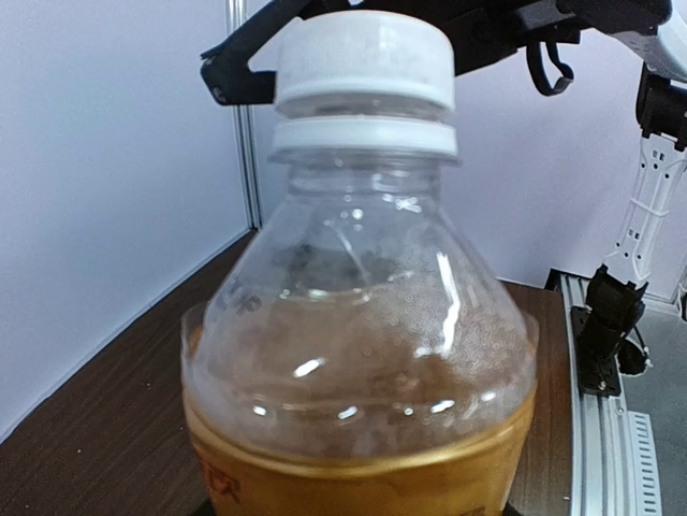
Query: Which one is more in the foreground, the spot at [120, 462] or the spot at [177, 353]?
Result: spot at [120, 462]
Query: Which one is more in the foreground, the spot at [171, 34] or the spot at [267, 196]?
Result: spot at [171, 34]
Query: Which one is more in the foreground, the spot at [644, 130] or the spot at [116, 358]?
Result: spot at [644, 130]
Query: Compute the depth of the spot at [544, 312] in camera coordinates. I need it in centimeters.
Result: 57.8
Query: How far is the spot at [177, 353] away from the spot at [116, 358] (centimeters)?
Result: 11.1
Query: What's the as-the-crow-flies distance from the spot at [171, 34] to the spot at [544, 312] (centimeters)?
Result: 85.6
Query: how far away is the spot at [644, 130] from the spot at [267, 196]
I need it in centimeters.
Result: 77.6
